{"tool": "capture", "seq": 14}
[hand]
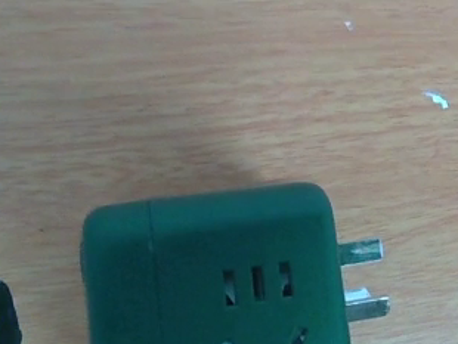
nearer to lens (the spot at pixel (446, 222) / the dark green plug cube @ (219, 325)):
The dark green plug cube @ (219, 325)
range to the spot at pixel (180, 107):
19.0 cm
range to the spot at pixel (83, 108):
18.5 cm
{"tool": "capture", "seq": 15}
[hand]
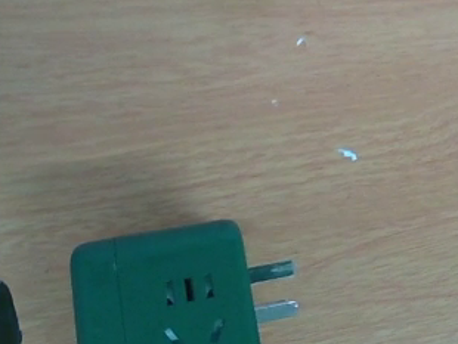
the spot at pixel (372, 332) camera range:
25.6 cm
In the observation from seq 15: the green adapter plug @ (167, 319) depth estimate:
19.4 cm
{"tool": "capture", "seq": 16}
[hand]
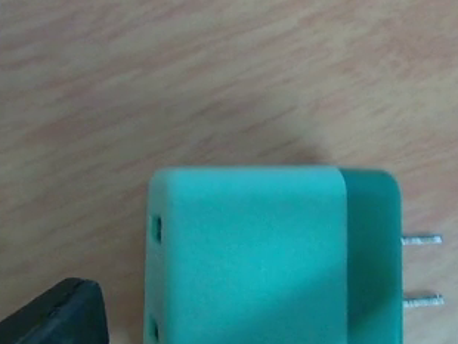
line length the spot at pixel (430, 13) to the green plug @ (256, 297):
8.9 cm
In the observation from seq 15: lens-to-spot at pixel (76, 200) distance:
25.4 cm
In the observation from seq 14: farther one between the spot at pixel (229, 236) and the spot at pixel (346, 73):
The spot at pixel (346, 73)
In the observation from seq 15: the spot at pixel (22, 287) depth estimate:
24.5 cm
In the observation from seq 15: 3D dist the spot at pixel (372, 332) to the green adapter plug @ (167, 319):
10.6 cm
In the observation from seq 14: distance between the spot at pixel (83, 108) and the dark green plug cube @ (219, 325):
8.8 cm
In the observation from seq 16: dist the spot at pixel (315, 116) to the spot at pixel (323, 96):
0.5 cm
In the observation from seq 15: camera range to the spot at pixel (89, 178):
25.6 cm
